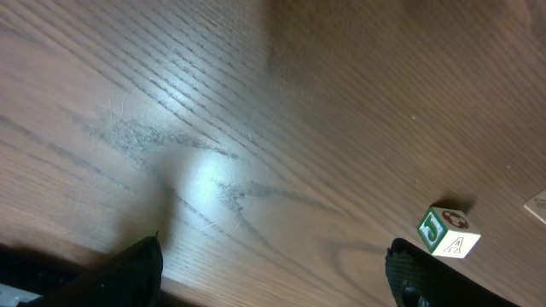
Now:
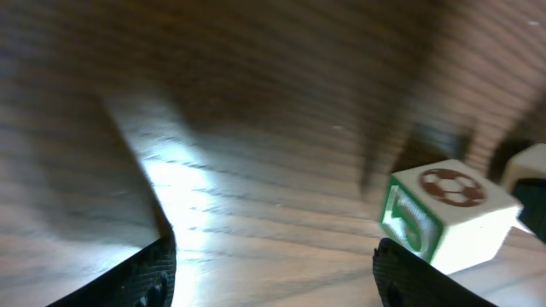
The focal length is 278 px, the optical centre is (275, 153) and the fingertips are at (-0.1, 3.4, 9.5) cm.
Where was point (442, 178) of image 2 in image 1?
[452, 215]
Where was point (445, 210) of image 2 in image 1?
[450, 226]
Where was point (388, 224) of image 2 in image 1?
[421, 229]
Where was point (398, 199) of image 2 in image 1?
[430, 218]
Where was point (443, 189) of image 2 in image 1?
[451, 219]
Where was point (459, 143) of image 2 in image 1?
[465, 205]
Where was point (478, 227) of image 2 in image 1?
[461, 237]
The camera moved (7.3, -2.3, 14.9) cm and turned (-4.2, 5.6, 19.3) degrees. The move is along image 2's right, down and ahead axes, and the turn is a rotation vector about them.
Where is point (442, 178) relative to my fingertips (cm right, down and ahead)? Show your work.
In image 1: (452, 215)
Lens distortion: small
With the camera's turn undone = (452, 215) rotated by (4.2, -5.6, -19.3) degrees = (422, 138)
Parallax in y = 138 - 178 = -40 px
Pixels from centre = 138 - 153 = -15 px
Depth = (focal length * move down - pixels from centre * move ahead) / parallax = (278 * (-2.3) - (-15) * 14.9) / (-40) = (-639.4 - (-223.5)) / (-40) = -415.9 / (-40) = 10.4 cm
Right of the camera = (x - centre x) * depth / focal length = (442 - 275) * 10.4 / 278 = 6.2 cm
Down from the camera = (y - centre y) * depth / focal length = (178 - 153) * 10.4 / 278 = 0.9 cm
Offset = (right, down, depth) - fingertips = (6.2, 0.9, 10.4) - (-0.1, 3.4, 9.5) = (6.3, -2.5, 0.9) cm
Between the fingers? no
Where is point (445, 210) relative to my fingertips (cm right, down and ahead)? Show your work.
In image 1: (450, 226)
Lens distortion: small
With the camera's turn undone = (450, 226) rotated by (4.2, -5.6, -19.3) degrees = (423, 148)
Parallax in y = 148 - 210 = -62 px
Pixels from centre = 148 - 153 = -5 px
Depth = (focal length * move down - pixels from centre * move ahead) / parallax = (278 * (-2.3) - (-5) * 14.9) / (-62) = (-639.4 - (-74.5)) / (-62) = -564.9 / (-62) = 9.1 cm
Right of the camera = (x - centre x) * depth / focal length = (445 - 275) * 9.1 / 278 = 5.6 cm
Down from the camera = (y - centre y) * depth / focal length = (210 - 153) * 9.1 / 278 = 1.9 cm
Offset = (right, down, depth) - fingertips = (5.6, 1.9, 9.1) - (-0.1, 3.4, 9.5) = (5.7, -1.5, -0.4) cm
Between the fingers? no
